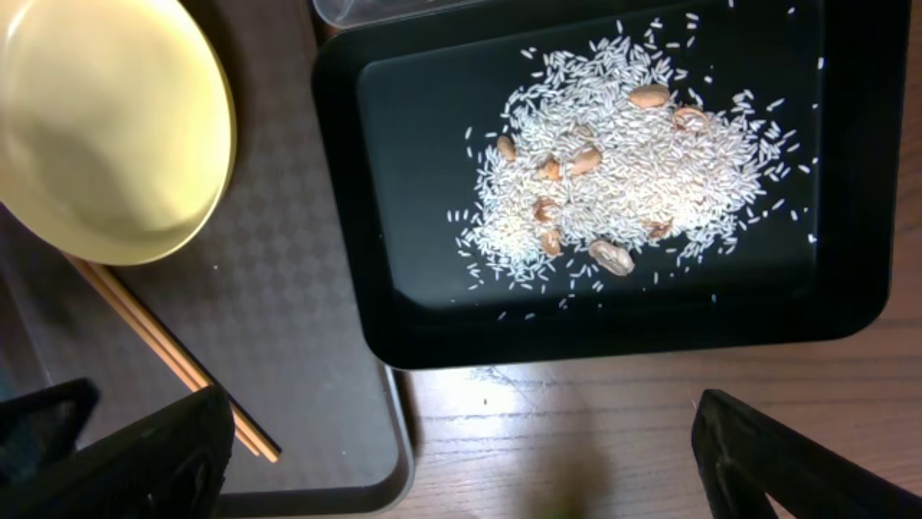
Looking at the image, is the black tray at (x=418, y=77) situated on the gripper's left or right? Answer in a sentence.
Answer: Relative to the gripper, the black tray at (x=418, y=77) is on the left.
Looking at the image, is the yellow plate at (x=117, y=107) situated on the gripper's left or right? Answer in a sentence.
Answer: Relative to the gripper, the yellow plate at (x=117, y=107) is on the left.
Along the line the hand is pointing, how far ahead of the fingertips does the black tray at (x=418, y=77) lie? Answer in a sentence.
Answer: Only counting the approach direction, the black tray at (x=418, y=77) is forward of the fingertip plane by 0.214 m.
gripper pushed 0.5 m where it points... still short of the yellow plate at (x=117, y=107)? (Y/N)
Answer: N.
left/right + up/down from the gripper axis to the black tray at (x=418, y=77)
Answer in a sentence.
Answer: The alignment correction needed for the black tray at (x=418, y=77) in the tool frame is 0.023 m left and 0.054 m up.
